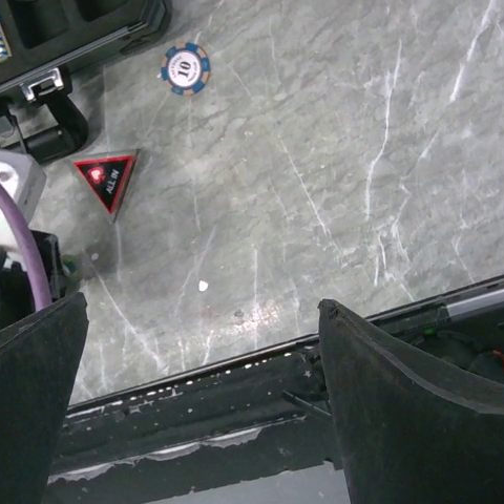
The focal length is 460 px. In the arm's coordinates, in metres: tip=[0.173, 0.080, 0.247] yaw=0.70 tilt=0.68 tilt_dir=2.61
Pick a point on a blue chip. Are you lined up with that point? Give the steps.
Blue chip: pixel (184, 63)
Going straight down, the gripper lands at: (287, 206)
Error right in the image ≈ -0.086 m
Error up in the image ≈ 0.113 m
Image right, in the arm's axes = (cos(yaw), sin(yaw)) = (cos(0.70), sin(0.70)) = (0.765, 0.644)
Image up, in the arm's axes = (-sin(yaw), cos(yaw)) = (-0.644, 0.765)
Move = error right * image right + error up * image up = -0.086 * (0.765, 0.644) + 0.113 * (-0.644, 0.765) = (-0.139, 0.031) m
Target = tip + move = (0.173, 0.080) + (-0.139, 0.031) = (0.034, 0.111) m
Distance to move = sqrt((-0.139)^2 + 0.031^2) = 0.142 m
Lined up (within 0.02 m)? 0.142 >= 0.02, so no
